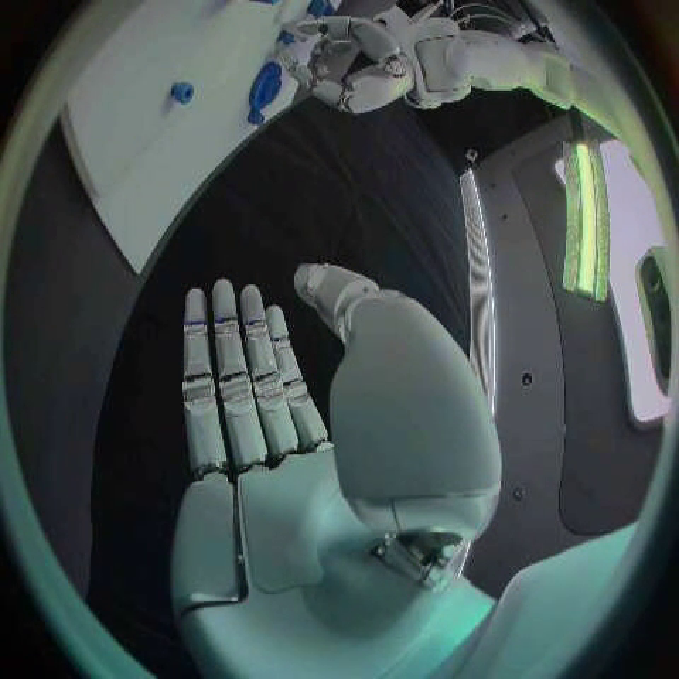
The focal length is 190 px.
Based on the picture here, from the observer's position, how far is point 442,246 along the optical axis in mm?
1346

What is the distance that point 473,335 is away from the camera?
165.4 centimetres

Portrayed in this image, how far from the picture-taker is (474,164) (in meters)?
1.79

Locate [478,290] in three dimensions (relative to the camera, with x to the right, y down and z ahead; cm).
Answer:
(156.9, -42.0, 168.2)

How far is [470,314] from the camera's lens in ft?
5.66

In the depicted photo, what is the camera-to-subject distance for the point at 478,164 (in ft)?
5.75

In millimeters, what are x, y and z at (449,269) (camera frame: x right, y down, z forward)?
(981, -476, 1406)

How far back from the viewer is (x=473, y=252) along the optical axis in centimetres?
179.9

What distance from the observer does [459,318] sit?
4.937 feet

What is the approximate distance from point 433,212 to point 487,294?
3.149 ft

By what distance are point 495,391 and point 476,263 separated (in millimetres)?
1163

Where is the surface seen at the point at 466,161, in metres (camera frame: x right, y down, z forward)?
(1.856, -2.003, 1.835)

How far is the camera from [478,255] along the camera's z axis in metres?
1.73

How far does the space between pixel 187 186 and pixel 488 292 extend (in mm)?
2311

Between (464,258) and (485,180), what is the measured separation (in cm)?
110.1

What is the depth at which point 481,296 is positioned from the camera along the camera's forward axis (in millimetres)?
1648
